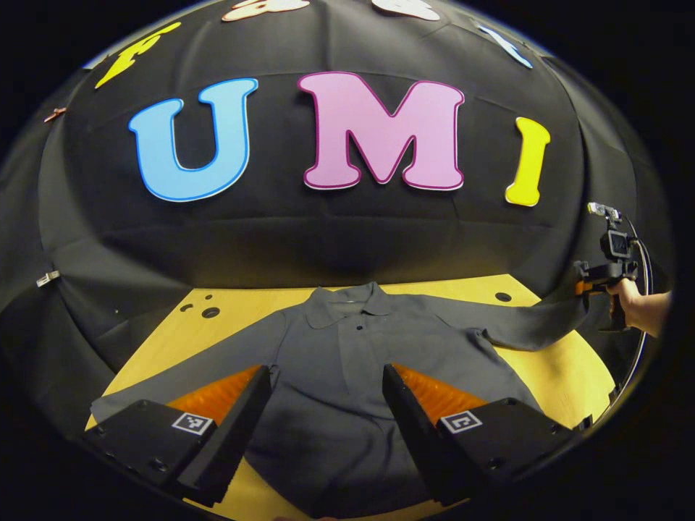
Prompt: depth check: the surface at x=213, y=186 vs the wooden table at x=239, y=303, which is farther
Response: The wooden table at x=239, y=303.

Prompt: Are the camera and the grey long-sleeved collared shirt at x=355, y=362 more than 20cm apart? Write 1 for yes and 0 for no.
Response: 1

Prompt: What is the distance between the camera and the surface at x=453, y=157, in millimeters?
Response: Approximately 440mm.

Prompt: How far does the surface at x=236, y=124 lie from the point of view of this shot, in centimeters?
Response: Approximately 36.0cm.

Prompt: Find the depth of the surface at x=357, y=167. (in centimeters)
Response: Approximately 44.6cm.

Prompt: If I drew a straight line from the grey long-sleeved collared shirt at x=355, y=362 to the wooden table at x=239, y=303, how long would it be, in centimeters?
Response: Approximately 37.2cm.

